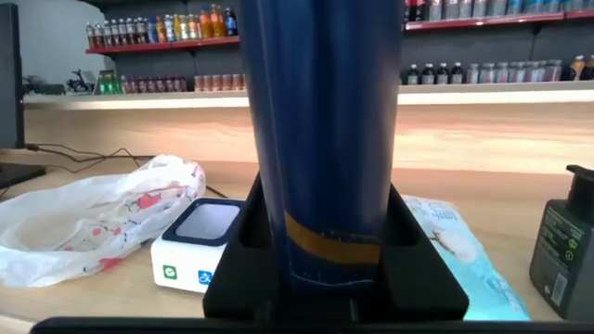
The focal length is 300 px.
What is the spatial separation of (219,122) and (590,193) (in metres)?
0.656

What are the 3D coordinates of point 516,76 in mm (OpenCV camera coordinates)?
(1298, -533, 1759)

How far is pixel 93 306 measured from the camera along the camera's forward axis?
1.096 ft

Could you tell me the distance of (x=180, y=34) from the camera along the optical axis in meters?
2.170

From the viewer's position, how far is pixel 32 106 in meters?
0.786

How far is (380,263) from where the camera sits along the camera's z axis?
0.241 ft

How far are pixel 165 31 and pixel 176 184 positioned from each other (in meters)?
2.035

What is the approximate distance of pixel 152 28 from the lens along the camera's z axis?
218.7 centimetres

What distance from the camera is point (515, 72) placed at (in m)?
1.754

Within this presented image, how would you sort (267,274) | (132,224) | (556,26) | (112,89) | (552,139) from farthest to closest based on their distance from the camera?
(112,89)
(556,26)
(552,139)
(132,224)
(267,274)

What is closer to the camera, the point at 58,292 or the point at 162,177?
the point at 58,292

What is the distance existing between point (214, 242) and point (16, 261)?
203 millimetres

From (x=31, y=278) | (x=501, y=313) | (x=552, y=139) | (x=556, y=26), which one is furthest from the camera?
(x=556, y=26)

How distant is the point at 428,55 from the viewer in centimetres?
194.0

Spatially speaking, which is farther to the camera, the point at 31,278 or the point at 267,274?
the point at 31,278

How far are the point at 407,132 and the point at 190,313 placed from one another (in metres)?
0.512

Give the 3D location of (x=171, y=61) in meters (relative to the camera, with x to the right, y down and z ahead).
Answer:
(-0.997, -0.842, 2.397)

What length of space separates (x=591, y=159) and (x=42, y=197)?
966mm

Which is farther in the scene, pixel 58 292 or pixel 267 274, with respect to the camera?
pixel 58 292

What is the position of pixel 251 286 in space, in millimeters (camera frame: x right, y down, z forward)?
(-10, 27, 67)

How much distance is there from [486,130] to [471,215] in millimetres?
204

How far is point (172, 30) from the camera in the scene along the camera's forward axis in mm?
2171

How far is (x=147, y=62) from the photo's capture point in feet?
8.031
